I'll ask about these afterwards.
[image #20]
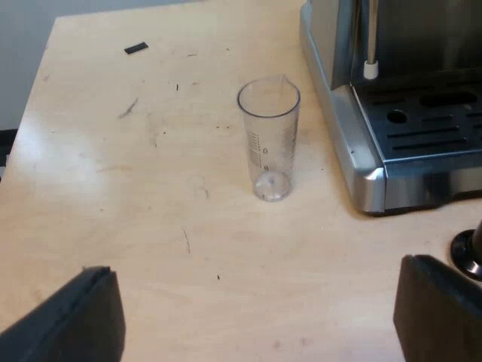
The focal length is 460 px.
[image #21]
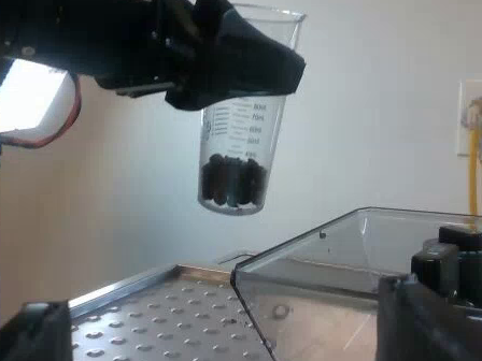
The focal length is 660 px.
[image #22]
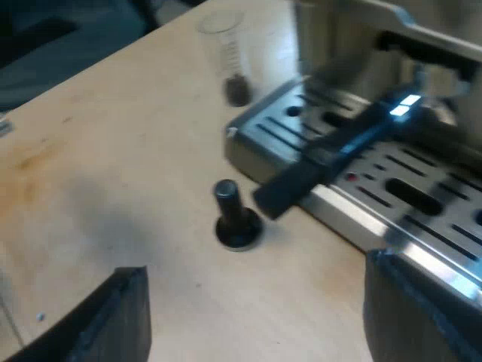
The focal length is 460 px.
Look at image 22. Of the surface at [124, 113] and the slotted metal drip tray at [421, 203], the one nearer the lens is the slotted metal drip tray at [421, 203].
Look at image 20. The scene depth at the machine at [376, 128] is 423 millimetres.
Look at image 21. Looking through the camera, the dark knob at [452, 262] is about 306 millimetres away.
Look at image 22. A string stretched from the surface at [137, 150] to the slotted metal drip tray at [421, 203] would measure 364 millimetres.
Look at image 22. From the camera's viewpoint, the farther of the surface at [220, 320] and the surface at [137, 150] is the surface at [137, 150].
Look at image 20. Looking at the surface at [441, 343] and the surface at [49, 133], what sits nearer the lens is the surface at [441, 343].
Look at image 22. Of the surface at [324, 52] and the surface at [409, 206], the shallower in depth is the surface at [409, 206].
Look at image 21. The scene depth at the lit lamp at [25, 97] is 991 millimetres.
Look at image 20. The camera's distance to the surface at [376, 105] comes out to 445 millimetres.
